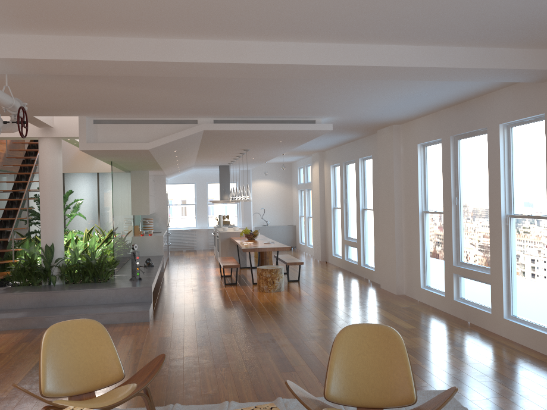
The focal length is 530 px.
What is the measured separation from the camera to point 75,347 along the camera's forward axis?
371 centimetres

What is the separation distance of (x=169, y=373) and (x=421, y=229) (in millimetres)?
4467

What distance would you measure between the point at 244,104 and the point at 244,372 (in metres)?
3.09

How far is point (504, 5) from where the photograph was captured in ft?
11.2

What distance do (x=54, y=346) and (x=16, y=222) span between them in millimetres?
6362

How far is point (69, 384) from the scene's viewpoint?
3557mm

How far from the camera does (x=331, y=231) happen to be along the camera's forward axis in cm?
1253

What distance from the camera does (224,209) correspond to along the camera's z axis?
17205 millimetres

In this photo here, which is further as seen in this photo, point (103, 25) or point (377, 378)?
point (103, 25)

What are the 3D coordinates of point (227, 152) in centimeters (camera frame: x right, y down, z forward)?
(-91, -105, 1046)

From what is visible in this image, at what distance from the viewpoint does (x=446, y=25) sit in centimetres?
379

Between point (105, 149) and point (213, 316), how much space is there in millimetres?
2648

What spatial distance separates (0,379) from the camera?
4.79 m

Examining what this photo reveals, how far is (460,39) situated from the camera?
416 cm

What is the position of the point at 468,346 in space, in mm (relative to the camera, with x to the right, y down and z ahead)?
(2019, 1463, 5479)

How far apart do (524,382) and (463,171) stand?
298 centimetres

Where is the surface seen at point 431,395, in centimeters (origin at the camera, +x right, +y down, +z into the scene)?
(124, 149, 414)

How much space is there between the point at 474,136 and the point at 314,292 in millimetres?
3757

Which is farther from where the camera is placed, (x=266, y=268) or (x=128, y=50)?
(x=266, y=268)

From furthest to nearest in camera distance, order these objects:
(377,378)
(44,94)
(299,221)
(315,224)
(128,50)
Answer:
(299,221) → (315,224) → (44,94) → (128,50) → (377,378)

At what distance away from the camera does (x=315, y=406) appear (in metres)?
2.95

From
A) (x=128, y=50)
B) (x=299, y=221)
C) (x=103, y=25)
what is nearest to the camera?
(x=103, y=25)

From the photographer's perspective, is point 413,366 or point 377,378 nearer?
point 377,378
